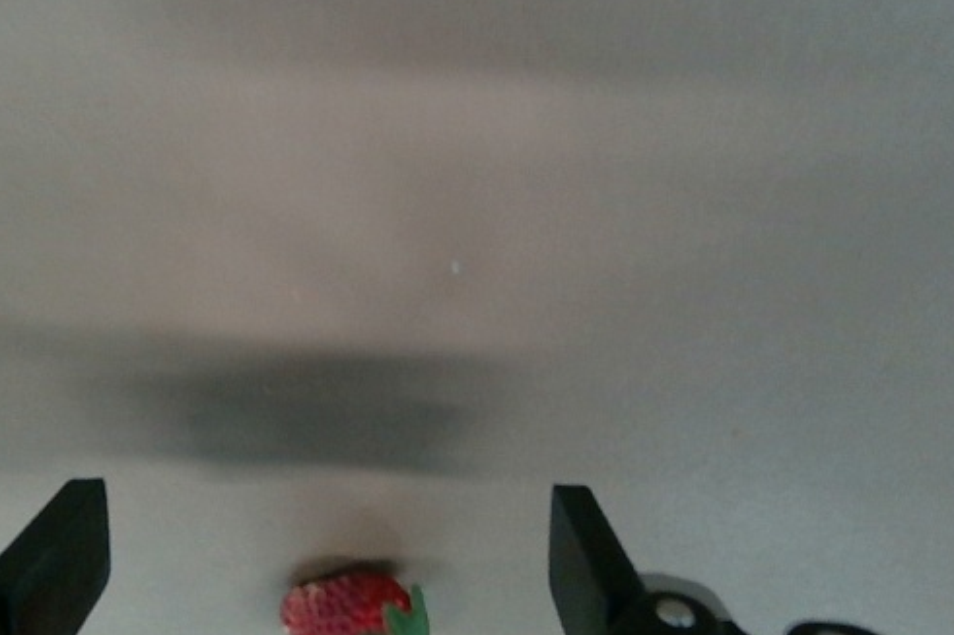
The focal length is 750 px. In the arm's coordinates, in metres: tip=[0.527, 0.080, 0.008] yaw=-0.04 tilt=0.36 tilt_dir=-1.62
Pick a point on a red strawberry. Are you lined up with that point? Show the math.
Red strawberry: pixel (356, 628)
Where the gripper would land: (338, 459)
Offset right in the picture ≈ 0.004 m
Offset up in the picture ≈ -0.039 m
Picture right, in the arm's axes = (cos(yaw), sin(yaw)) = (cos(-0.04), sin(-0.04)) = (0.999, -0.040)
Picture up, in the arm's axes = (-sin(yaw), cos(yaw)) = (0.040, 0.999)
Move = offset right · picture right + offset up · picture up = 0.004 · (0.999, -0.040) + (-0.039) · (0.040, 0.999) = (0.002, -0.039) m
New position = tip + move = (0.527, 0.080) + (0.002, -0.039) = (0.529, 0.041) m
Length of the move = √(0.002² + (-0.039)²) = 0.039 m
Lined up (within 0.02 m)? 0.039 ≥ 0.02, so no
